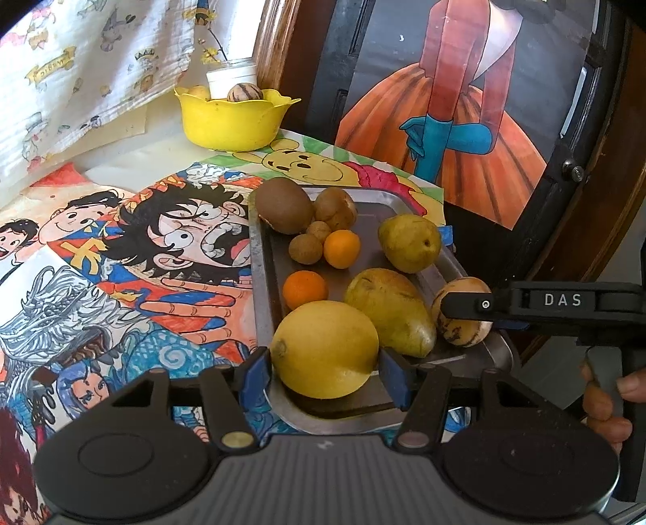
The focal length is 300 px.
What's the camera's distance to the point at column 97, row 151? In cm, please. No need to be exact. Roughly 32 cm.
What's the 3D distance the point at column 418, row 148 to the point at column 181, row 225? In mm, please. My estimate is 674 mm.
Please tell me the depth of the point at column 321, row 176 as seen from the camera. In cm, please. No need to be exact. Maybe 45 cm.
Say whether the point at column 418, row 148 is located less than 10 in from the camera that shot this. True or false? False
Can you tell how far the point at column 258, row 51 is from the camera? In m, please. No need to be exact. Roughly 0.47 m from the viewpoint.
